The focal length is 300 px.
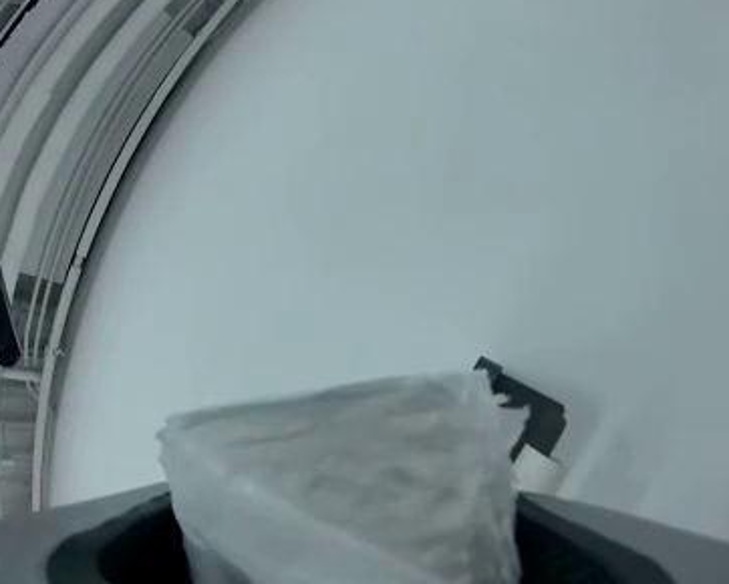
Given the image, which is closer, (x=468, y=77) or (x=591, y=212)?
(x=591, y=212)

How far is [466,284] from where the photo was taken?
1.245ft

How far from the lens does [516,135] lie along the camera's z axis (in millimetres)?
415

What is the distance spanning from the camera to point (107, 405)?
72.5 cm

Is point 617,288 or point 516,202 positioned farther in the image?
point 516,202

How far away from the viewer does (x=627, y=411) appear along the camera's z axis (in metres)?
0.259

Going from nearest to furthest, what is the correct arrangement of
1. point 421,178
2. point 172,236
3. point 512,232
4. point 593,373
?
point 593,373, point 512,232, point 421,178, point 172,236

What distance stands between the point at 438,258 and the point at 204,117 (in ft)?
3.242

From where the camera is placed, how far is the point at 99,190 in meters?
1.093

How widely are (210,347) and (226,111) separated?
2.432ft

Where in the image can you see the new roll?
(335,512)

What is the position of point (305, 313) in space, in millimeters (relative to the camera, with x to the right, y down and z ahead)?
(-93, 32, 472)

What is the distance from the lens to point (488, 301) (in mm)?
362

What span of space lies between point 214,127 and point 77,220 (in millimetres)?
849

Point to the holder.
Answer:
[528,413]

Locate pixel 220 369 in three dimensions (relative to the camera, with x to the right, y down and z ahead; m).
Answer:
(-0.273, 0.141, 0.525)

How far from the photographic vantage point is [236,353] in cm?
51.7

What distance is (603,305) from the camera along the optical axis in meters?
0.305

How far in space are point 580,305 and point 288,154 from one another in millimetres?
589
